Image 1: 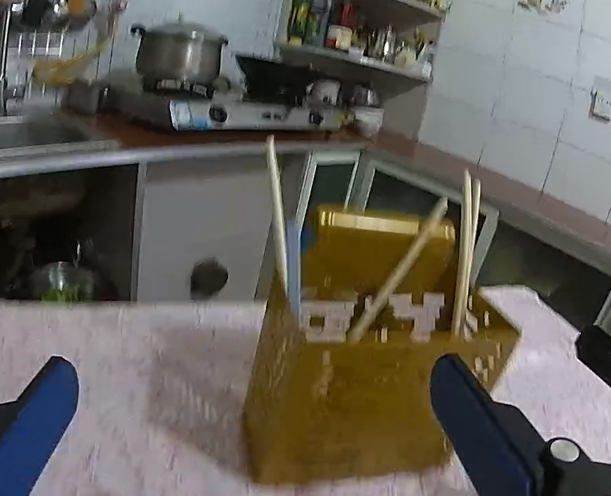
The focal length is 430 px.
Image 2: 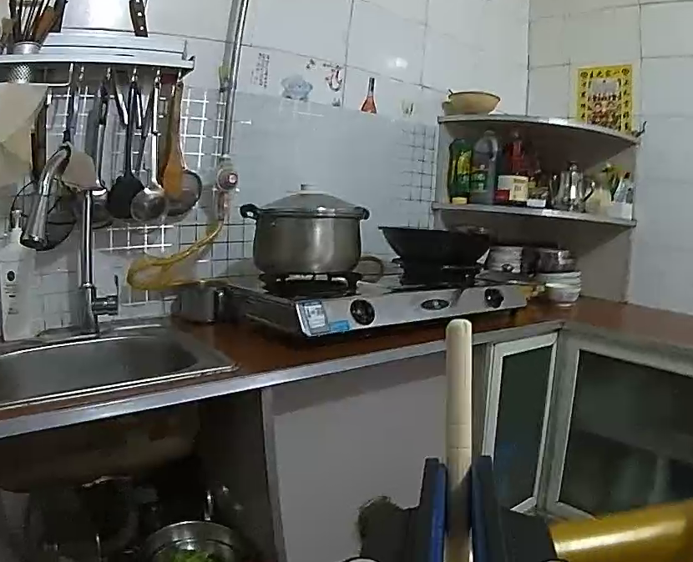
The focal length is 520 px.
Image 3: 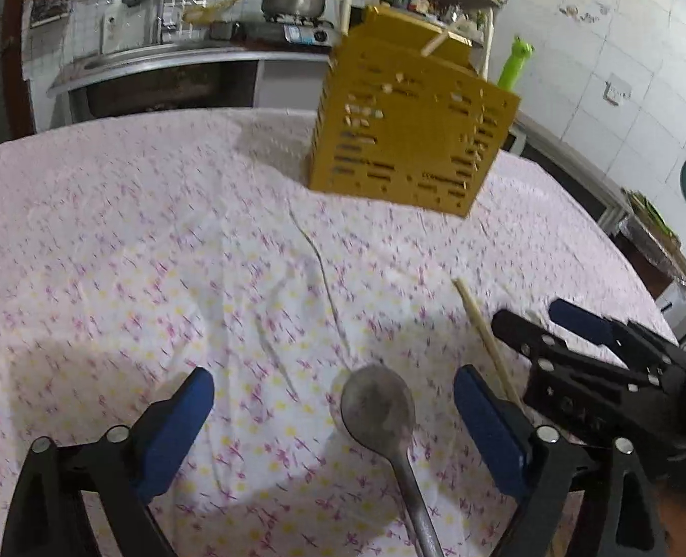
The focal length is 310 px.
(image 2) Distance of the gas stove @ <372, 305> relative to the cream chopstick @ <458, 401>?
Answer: Roughly 36.6 in
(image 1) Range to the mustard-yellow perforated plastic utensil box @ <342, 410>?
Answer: Roughly 9.1 in
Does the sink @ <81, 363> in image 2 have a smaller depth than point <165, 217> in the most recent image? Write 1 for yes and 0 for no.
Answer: 0
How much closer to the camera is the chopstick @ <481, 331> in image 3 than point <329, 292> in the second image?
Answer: 35.8 in
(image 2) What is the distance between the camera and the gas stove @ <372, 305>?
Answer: Roughly 41.2 in
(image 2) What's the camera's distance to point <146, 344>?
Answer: Roughly 39.7 in
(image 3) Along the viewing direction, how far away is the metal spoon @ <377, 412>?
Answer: Roughly 5.1 in
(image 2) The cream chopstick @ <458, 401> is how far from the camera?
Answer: Roughly 4.6 in
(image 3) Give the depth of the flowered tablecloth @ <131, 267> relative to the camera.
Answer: Roughly 5.9 in
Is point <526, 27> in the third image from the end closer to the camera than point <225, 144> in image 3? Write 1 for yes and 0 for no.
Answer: 0
